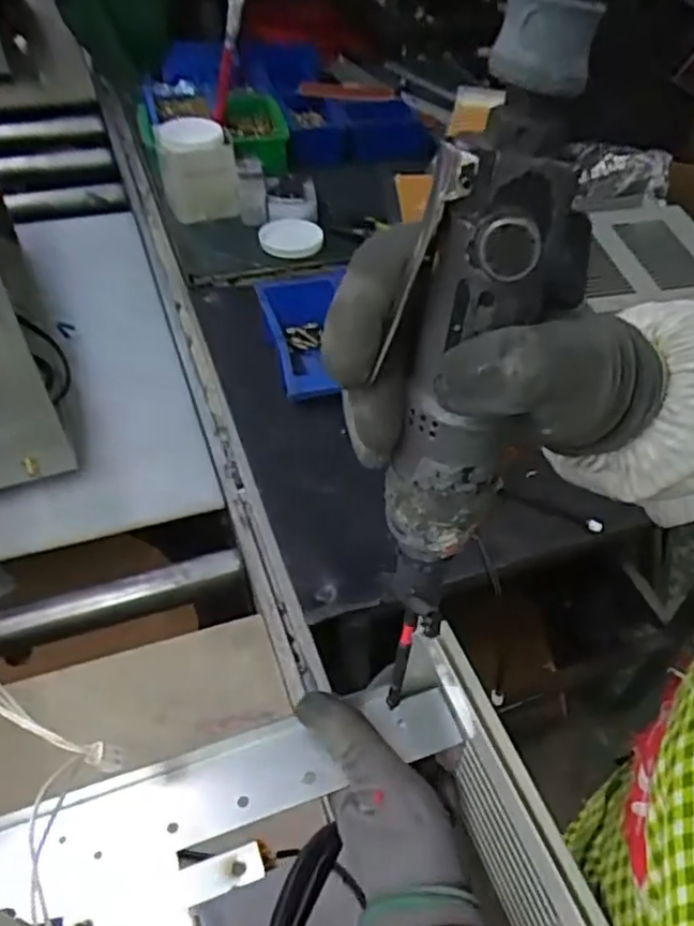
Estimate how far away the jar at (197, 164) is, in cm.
119.8
